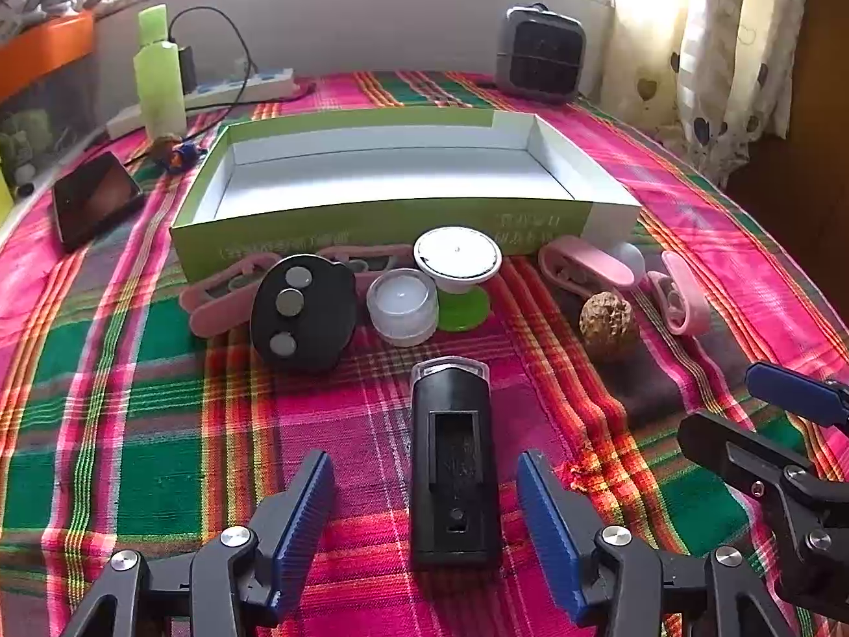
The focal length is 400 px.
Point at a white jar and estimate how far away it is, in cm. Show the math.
Location: (401, 305)
Endpoints: (397, 268), (409, 347)
Apparent size = √((409 - 397)² + (347 - 268)²) = 80 px
Real size ≈ 3.2 cm
Depth = focal length × real size / apparent size = 400 × 3.2 / 80 = 16.0 cm
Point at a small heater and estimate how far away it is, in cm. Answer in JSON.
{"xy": [540, 54], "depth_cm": 38.8}
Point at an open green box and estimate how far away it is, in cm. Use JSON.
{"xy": [385, 226], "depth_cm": 17.0}
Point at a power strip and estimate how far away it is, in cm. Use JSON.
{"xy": [276, 84], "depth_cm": 37.5}
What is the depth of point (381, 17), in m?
0.48
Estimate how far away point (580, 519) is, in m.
0.08
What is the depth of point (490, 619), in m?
0.10
